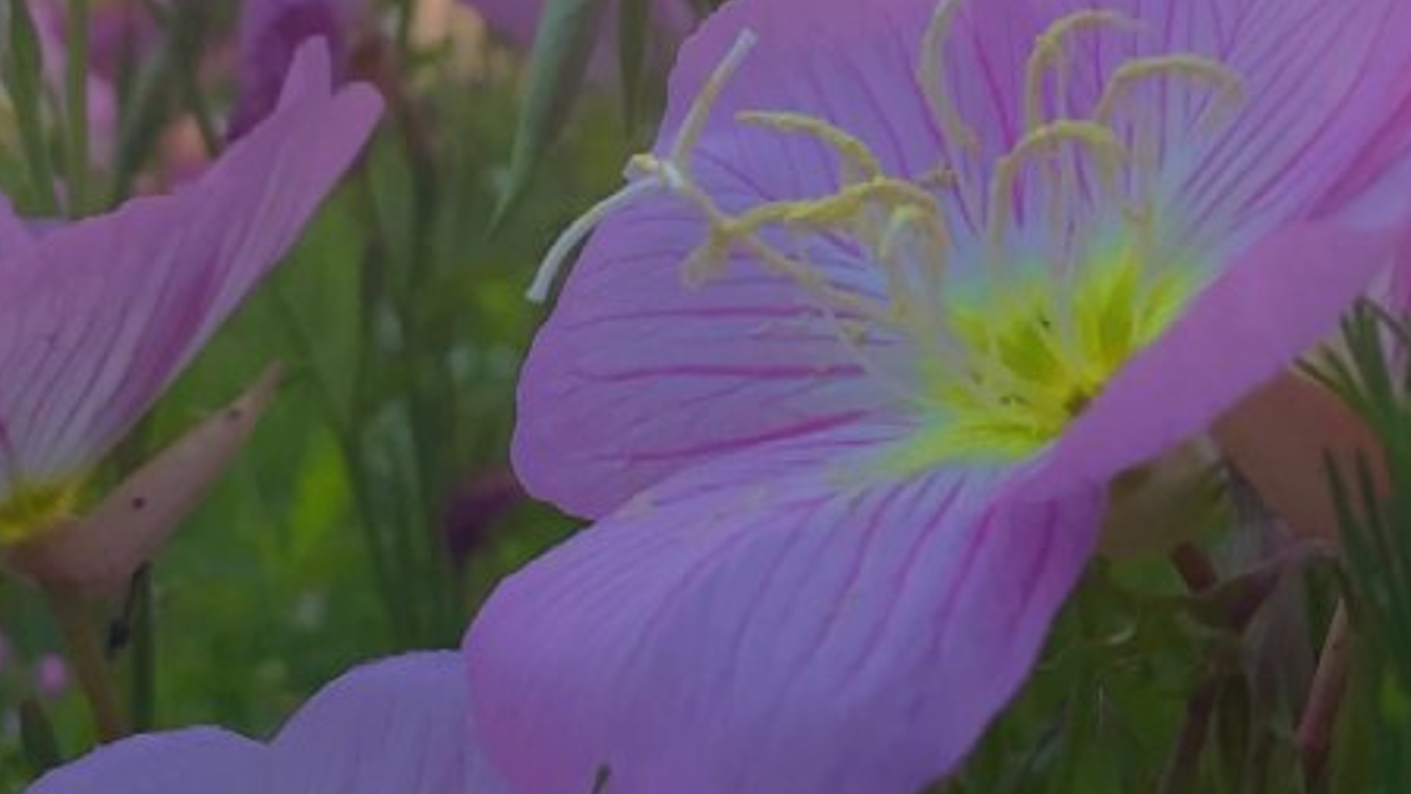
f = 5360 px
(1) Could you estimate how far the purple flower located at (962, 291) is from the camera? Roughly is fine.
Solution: approximately 274 mm
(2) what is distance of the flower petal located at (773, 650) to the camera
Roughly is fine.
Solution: approximately 242 mm
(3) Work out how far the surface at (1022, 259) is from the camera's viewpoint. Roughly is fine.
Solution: approximately 274 mm
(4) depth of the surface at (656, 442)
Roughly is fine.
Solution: approximately 270 mm
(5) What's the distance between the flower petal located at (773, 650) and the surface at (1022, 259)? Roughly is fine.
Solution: approximately 38 mm
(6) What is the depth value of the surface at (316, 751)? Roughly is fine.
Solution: approximately 267 mm
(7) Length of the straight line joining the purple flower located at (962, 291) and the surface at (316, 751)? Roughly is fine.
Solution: approximately 40 mm
